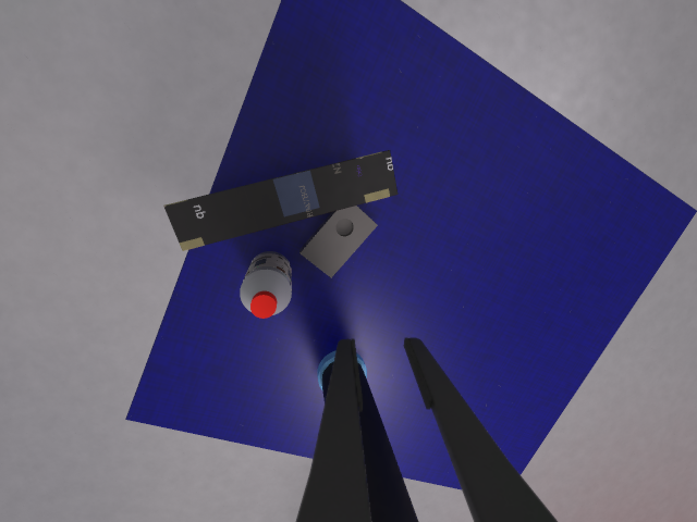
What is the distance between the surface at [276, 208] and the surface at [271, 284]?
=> about 4.6 inches
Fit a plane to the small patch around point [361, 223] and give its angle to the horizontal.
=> about 0°
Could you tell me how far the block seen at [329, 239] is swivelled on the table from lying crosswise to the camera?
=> about 48°
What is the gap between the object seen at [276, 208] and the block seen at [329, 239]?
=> about 0.3 inches
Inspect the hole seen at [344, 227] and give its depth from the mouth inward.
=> about 0.4 inches
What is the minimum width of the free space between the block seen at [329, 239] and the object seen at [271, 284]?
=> about 1.0 inches
